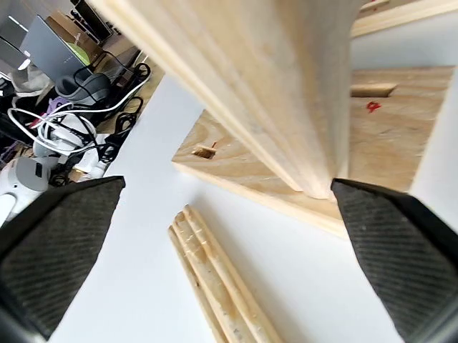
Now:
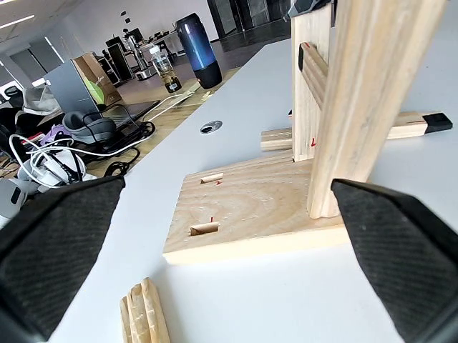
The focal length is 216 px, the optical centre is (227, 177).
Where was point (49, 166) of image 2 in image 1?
[59, 135]
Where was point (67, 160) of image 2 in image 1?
[75, 124]
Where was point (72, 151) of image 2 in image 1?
[76, 114]
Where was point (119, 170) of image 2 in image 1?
[128, 122]
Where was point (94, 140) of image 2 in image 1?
[94, 100]
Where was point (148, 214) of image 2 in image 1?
[169, 153]
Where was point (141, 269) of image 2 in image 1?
[178, 202]
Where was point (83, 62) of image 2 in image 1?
[53, 22]
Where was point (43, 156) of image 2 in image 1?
[50, 127]
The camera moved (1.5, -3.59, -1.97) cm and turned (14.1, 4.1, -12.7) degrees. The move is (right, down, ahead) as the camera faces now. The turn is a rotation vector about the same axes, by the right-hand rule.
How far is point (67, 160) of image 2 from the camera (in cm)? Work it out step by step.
In image 1: (75, 124)
Lens distortion: small
Without the rotation = (75, 124) rotated by (-14.1, -4.1, 12.7) degrees = (69, 143)
Shift in y = 143 - 160 = -17 px
Pixels from centre = 143 - 177 = -34 px
Depth = (focal length * move down - pixels from centre * move ahead) / shift = (216 * (-3.59) - (-34) * (-1.97)) / (-17) = (-775.44 - 66.98) / (-17) = -842.42 / (-17) = 49.6 cm
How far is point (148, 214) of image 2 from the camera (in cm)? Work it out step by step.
In image 1: (169, 153)
Lens distortion: small
Without the rotation = (169, 153) rotated by (-14.1, -4.1, 12.7) degrees = (153, 192)
Shift in y = 192 - 214 = -22 px
Pixels from centre = 192 - 177 = 15 px
Depth = (focal length * move down - pixels from centre * move ahead) / shift = (216 * (-3.59) - 15 * (-1.97)) / (-22) = (-775.44 - (-29.55)) / (-22) = -745.89 / (-22) = 33.9 cm
